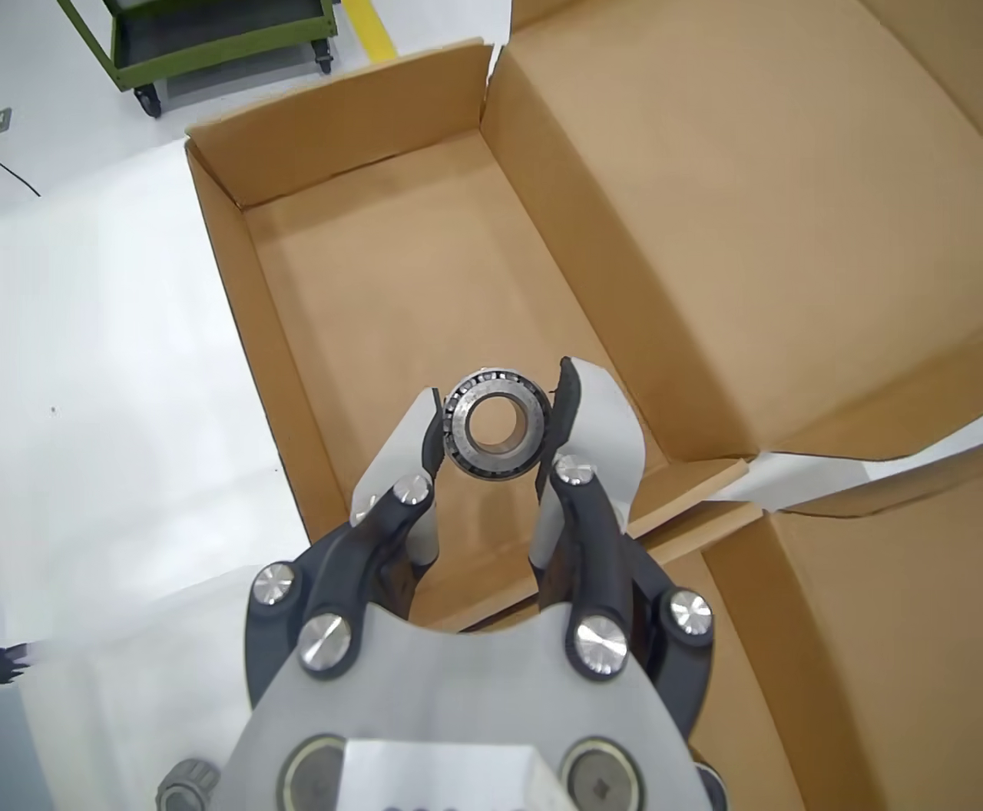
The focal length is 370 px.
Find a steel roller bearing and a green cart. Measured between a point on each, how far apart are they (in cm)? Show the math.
Steel roller bearing: pixel (503, 460), depth ≈ 12.2 cm
Green cart: pixel (158, 38), depth ≈ 93.9 cm
Offset across the image ≈ 140.0 cm
Depth offset = 93.9 - 12.2 = 81.7 cm
Distance = sqrt(offset across the image^2 + depth offset^2) = sqrt(140.0^2 + 81.7^2) = 162.1 cm
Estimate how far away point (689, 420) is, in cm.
20.5
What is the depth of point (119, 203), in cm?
27.5
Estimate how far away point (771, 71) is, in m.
0.190
